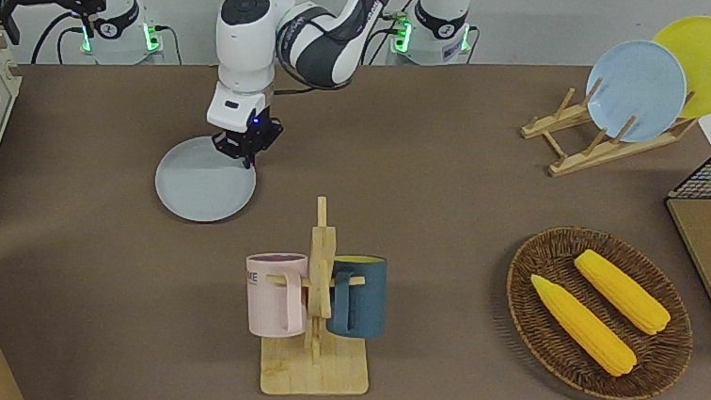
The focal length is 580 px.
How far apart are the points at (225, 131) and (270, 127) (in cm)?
8.3
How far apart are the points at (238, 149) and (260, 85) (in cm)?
19.3
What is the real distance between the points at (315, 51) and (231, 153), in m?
0.286
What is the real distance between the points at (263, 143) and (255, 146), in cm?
2.1
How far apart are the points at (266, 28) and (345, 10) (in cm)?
11.7
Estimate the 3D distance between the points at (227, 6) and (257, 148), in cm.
30.3
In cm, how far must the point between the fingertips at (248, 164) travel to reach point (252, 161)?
2.3
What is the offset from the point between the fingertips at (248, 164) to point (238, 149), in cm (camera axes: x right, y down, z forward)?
-1.6, -2.7, -4.8
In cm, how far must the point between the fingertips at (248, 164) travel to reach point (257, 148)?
5.7
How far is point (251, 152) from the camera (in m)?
1.055
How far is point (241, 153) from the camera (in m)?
1.046
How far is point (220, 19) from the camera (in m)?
0.813
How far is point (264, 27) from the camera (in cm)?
80.7
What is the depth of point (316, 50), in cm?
81.8
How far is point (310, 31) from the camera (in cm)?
83.0
